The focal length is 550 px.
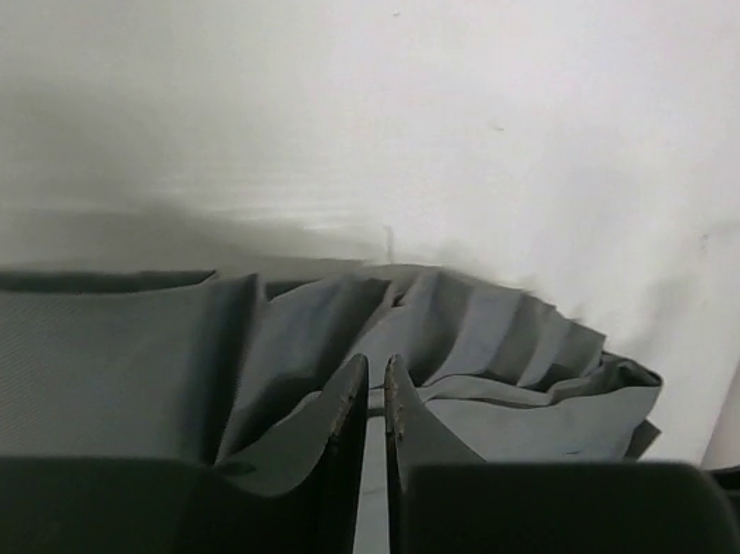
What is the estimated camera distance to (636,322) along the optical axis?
439 millimetres

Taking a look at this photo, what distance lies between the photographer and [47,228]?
6.16 inches

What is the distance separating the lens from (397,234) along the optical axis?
240 millimetres

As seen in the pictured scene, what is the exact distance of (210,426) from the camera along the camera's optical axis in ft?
0.628

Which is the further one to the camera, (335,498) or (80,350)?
(80,350)

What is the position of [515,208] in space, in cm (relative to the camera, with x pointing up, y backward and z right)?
(3.6, -28.8, 7.7)

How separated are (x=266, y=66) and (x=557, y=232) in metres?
0.205

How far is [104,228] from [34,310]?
3.1 cm

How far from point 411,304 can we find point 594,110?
0.171 metres

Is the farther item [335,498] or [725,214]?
[725,214]

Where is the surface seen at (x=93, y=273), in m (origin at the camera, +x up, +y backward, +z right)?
(0.001, -0.165, -0.081)

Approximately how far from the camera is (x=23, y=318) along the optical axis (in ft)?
0.485

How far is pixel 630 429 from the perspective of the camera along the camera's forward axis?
0.386 meters

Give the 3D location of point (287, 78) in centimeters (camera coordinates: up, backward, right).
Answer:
(6.6, -18.8, -2.7)

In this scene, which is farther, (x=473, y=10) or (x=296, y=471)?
(x=473, y=10)

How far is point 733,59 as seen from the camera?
0.417 meters

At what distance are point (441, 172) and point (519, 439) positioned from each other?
165 millimetres

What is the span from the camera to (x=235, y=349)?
189 mm

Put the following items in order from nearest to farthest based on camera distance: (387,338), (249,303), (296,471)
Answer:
(296,471), (249,303), (387,338)

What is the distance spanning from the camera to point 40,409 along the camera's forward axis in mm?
157

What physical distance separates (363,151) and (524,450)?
204 millimetres

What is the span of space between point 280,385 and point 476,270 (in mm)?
125

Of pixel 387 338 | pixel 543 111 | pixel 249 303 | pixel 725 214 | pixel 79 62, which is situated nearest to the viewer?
pixel 79 62
